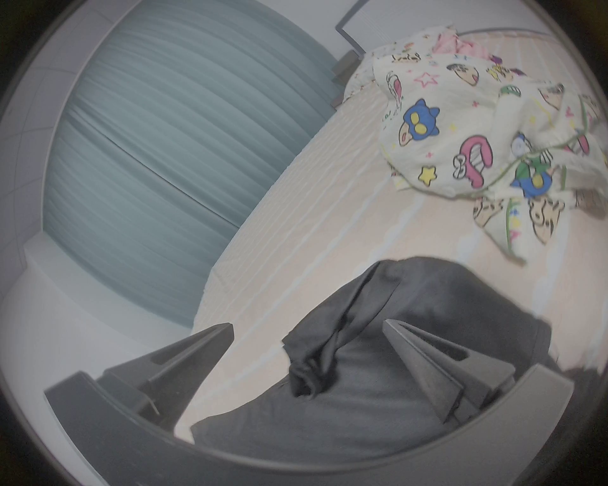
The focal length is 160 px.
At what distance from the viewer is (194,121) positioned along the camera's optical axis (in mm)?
923

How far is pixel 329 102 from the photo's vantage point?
44.20 inches

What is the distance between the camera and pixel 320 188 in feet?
1.320

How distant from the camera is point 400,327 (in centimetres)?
7.4

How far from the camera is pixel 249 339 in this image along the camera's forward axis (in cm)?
28.1

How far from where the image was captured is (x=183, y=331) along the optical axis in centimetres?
173.4

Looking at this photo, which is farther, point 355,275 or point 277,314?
point 277,314

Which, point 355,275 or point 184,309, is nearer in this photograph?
point 355,275

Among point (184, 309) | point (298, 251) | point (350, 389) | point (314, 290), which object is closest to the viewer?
point (350, 389)

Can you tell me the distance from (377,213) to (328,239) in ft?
0.297

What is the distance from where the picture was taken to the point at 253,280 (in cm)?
41.4

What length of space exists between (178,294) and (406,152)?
220.8cm

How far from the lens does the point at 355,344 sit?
12.6 cm

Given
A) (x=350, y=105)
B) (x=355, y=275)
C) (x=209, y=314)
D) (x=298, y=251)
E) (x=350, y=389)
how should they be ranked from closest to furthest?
(x=350, y=389) → (x=355, y=275) → (x=298, y=251) → (x=209, y=314) → (x=350, y=105)

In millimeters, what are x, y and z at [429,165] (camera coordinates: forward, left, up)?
(135, -132, 82)

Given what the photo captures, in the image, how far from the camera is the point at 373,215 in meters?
0.219

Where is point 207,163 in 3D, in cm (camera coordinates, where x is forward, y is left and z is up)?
(110.8, 76.1, 63.0)

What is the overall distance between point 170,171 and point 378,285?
5.182 ft

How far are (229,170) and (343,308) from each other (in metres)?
1.373

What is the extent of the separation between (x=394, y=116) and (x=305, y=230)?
25.5 centimetres

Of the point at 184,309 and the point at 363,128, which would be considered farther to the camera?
the point at 184,309

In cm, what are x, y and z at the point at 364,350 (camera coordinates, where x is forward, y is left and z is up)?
(12.0, -5.1, -9.1)

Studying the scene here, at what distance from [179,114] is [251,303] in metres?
1.491
